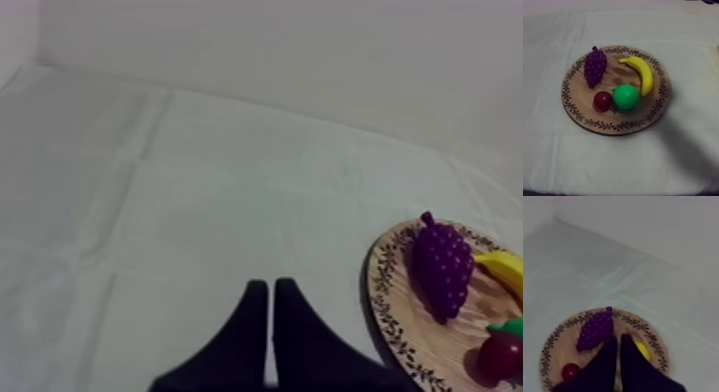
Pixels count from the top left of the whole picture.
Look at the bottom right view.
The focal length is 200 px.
Operator: What is the distance between the spot at x=700, y=244 and the grapes at x=594, y=328, measured point to point? Tell me briefly.
Robot: About 15.2 inches.
Operator: Distance from the spot at x=529, y=368 to the spot at x=703, y=345? Tell me briefly.
Robot: That's roughly 17.5 inches.
Operator: In terms of distance to the camera, which is greater: the spot at x=664, y=309 or the grapes at x=594, y=328? Tell me briefly.
Robot: The spot at x=664, y=309 lies farther out.
Operator: Which is closer to where the photo was taken from, the spot at x=682, y=372 or the spot at x=567, y=205? Tell me briefly.
Robot: Closer: the spot at x=682, y=372
Operator: Hey, which is nearer the camera, the spot at x=529, y=368 or the spot at x=700, y=244? Tell me briefly.
Robot: The closer one is the spot at x=529, y=368.
Operator: how far away is the spot at x=591, y=218 from the camera in this shot
Tell me briefly.
Robot: Around 30.5 inches.
